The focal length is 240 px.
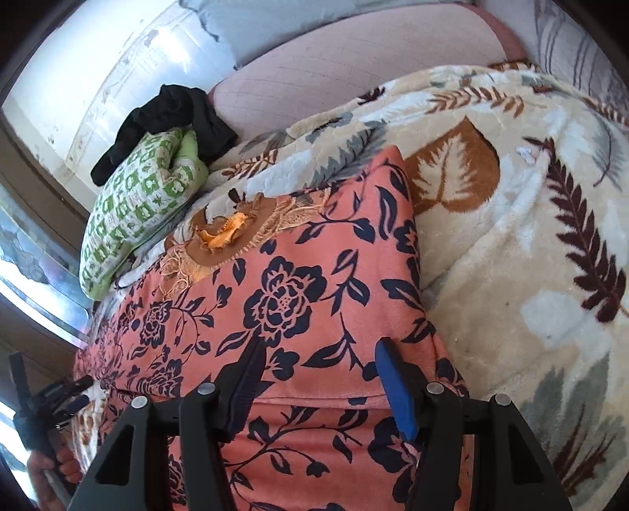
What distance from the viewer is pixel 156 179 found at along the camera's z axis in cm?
34.7

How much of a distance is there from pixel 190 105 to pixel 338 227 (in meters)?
0.51

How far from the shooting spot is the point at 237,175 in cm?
39.8

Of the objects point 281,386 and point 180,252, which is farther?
point 180,252

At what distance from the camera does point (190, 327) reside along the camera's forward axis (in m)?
0.22

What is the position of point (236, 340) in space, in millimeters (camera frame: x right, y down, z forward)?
(-66, 51, 183)

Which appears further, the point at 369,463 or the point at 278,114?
the point at 278,114

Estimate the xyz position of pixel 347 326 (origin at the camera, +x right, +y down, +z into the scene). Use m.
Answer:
(0.018, 0.031, 0.148)

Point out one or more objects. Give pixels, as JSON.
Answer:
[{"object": "lace neckline", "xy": [232, 232]}, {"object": "pink mattress", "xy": [354, 67]}]

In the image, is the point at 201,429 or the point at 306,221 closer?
the point at 201,429

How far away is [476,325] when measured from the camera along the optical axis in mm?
122

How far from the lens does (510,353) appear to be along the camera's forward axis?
100 millimetres

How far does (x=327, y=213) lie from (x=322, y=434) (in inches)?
6.68

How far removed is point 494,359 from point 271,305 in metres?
0.16

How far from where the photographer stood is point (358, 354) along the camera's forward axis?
0.439 feet

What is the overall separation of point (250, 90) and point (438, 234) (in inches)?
17.63

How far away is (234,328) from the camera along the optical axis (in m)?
0.19

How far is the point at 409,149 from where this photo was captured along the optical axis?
22.9 centimetres
